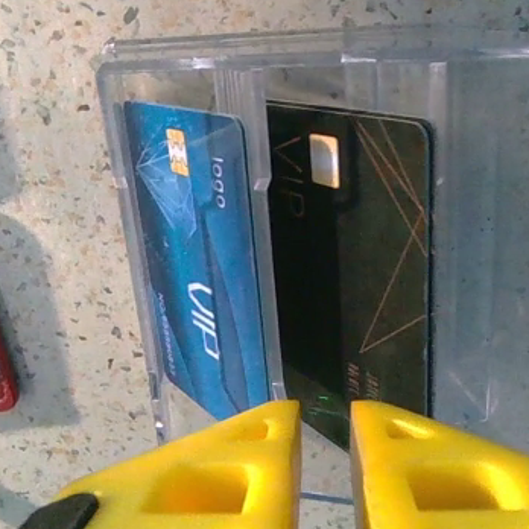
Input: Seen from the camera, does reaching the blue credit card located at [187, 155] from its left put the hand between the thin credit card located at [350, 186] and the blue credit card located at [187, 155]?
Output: no
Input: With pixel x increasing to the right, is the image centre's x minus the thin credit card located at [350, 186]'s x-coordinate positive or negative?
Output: negative
